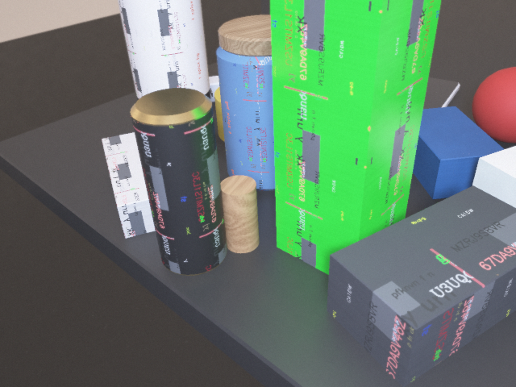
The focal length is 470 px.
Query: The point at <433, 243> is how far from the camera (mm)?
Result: ~303 millimeters
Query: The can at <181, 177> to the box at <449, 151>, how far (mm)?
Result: ~246 millimeters
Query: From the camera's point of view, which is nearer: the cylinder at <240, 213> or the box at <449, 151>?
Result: the cylinder
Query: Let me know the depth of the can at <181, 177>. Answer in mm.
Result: ~308 millimeters
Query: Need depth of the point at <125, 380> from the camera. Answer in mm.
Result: ~1357 millimeters
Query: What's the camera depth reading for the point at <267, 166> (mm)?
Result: ~432 millimeters
